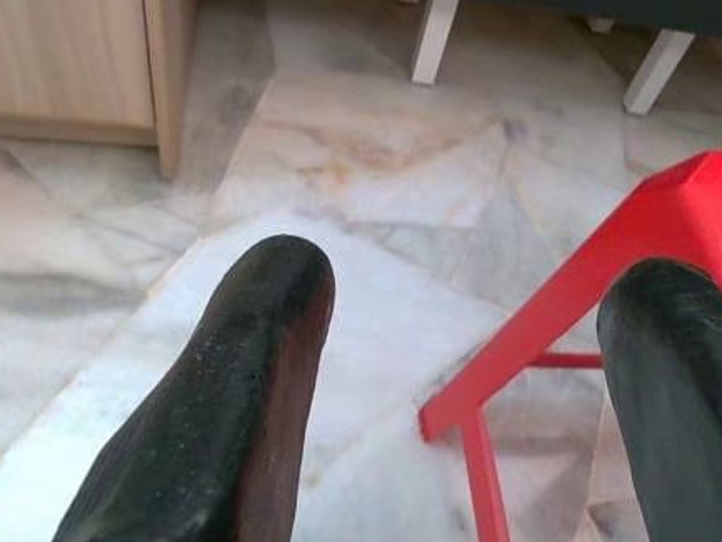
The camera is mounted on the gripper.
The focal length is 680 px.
Judge whether pixel column 70, row 134 lies more than 0.4 metres away from the camera.
A: Yes
B: No
A
How much distance separates the camera from pixel column 616, row 541?
A: 1.278 metres
B: 0.690 metres
B
Compute the depth of pixel column 225, row 229 in camera coordinates.
A: 0.838 metres
B: 0.449 metres
A
Which is closer: pixel column 155, row 327, pixel column 701, row 227?
A: pixel column 701, row 227
B: pixel column 155, row 327
A
If you measured straight from pixel column 70, row 134 to pixel column 225, row 229 with a ruler, what would you get?
A: 0.210 metres
B: 0.541 metres
C: 0.869 metres
D: 0.337 metres
A
Estimate, in the real 3D scene, the distance from pixel column 707, row 252 to pixel column 155, row 327.
A: 0.315 metres
B: 0.173 metres
C: 0.574 metres
D: 1.043 metres
C
